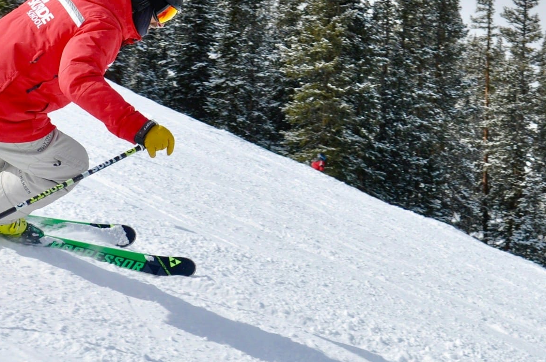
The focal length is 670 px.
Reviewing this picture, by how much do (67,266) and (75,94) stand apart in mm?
1261

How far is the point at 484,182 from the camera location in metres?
35.2

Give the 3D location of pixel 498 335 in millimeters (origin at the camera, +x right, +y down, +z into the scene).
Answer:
(1702, 1157, 5025)

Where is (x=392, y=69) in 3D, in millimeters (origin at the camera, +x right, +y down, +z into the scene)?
(5389, -5038, 29580)

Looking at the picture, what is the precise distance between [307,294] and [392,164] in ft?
82.6

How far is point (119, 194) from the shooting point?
19.2 feet

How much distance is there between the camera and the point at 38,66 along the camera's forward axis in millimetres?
3204

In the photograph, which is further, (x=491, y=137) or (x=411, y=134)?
(x=491, y=137)

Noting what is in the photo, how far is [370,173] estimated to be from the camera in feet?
86.8

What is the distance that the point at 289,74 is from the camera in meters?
26.2

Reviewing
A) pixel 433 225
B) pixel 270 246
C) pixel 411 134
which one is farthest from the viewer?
pixel 411 134

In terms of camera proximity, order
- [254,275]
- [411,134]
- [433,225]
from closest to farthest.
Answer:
[254,275]
[433,225]
[411,134]

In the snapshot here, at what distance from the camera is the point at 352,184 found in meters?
25.6

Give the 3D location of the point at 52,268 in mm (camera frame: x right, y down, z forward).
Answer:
(-1153, 453, 3737)

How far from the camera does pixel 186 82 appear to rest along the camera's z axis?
32980mm

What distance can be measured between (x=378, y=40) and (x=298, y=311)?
2573cm

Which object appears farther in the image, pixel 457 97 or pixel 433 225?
pixel 457 97

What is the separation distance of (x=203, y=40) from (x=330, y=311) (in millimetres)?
30040

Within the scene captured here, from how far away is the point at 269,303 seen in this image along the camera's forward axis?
4.18 metres

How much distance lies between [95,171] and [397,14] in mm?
29568

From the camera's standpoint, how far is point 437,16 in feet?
108

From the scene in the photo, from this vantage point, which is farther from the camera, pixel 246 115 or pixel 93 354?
pixel 246 115

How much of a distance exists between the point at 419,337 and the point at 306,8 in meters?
23.4
